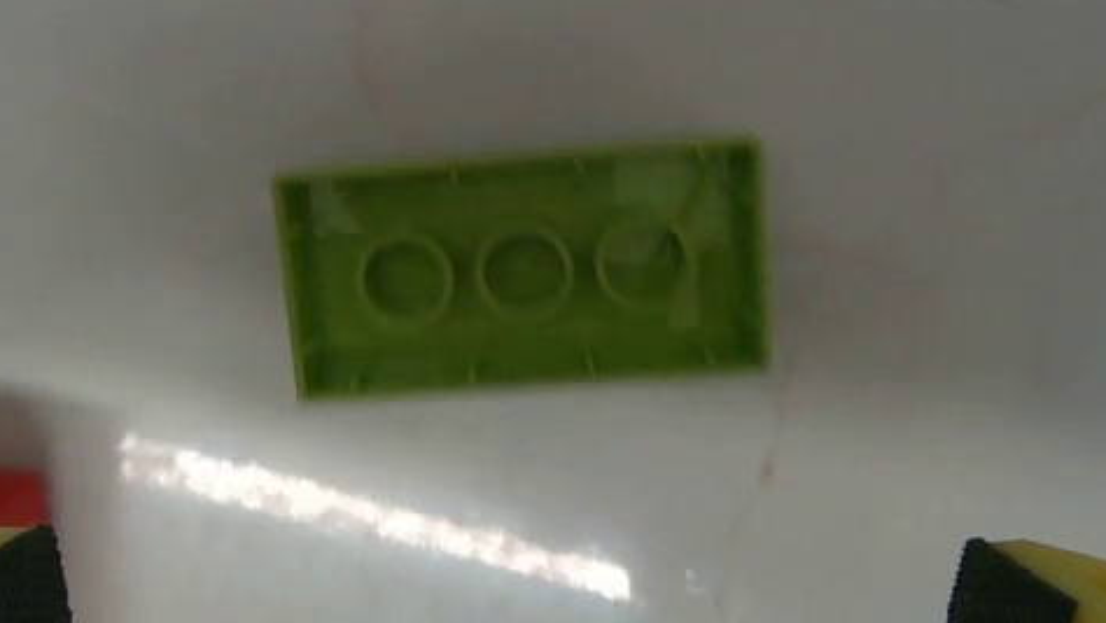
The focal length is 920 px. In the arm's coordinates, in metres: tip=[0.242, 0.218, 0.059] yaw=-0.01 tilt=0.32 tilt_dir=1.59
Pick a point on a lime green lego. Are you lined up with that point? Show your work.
Lime green lego: at (523, 264)
Spot straight below the gripper: (508, 431)
Gap right in the picture ≈ 0.002 m
Gap up in the picture ≈ 0.027 m
Picture right, in the arm's axes = (cos(yaw), sin(yaw)) = (cos(-0.01), sin(-0.01)) = (1.000, -0.010)
Picture up, in the arm's axes = (-sin(yaw), cos(yaw)) = (0.010, 1.000)
Move = gap right · picture right + gap up · picture up = 0.002 · (1.000, -0.010) + 0.027 · (0.010, 1.000) = (0.002, 0.027) m
Goal = tip + move = (0.242, 0.218) + (0.002, 0.027) = (0.244, 0.245) m
Length of the move = √(0.002² + 0.027²) = 0.027 m
Lined up (within 0.02 m)? 0.027 ≥ 0.02, so no
